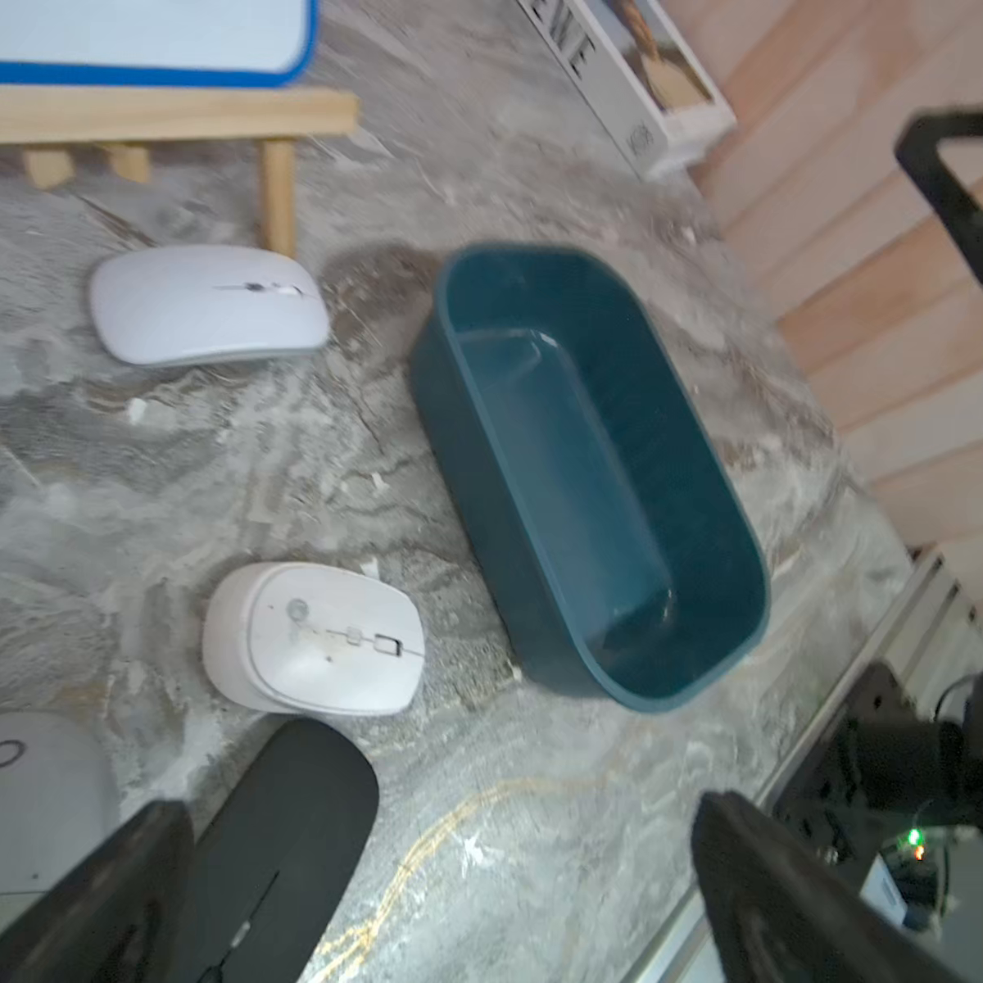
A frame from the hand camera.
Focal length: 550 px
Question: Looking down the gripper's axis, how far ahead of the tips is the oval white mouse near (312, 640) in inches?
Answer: 4.5

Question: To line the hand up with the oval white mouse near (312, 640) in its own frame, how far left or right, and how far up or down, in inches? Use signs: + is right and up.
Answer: -2.1, -2.4

